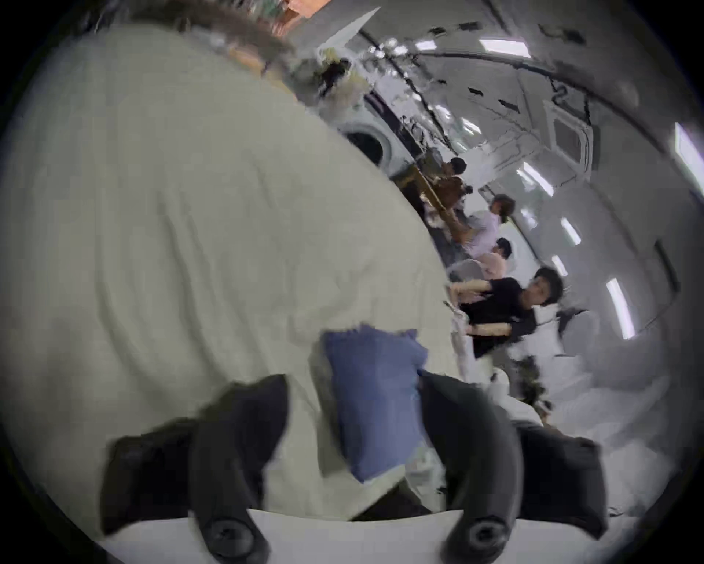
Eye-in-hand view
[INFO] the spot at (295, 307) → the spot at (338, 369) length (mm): 71
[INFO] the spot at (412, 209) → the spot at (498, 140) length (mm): 6926
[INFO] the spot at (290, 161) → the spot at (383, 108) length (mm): 1060
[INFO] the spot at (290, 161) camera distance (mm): 300
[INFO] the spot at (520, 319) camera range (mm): 965
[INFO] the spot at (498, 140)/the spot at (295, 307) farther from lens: spot at (498, 140)
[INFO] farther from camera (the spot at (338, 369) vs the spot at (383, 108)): spot at (383, 108)
